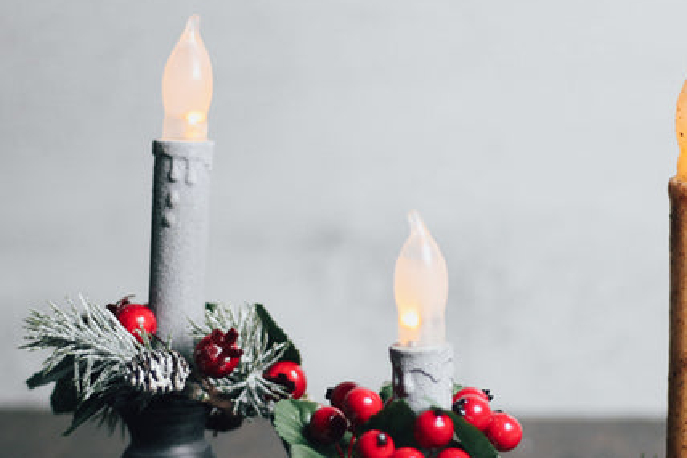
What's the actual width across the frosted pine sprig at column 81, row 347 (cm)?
2.6 centimetres
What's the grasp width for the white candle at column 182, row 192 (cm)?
1.9 centimetres
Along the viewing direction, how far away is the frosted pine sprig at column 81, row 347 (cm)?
63.7 centimetres
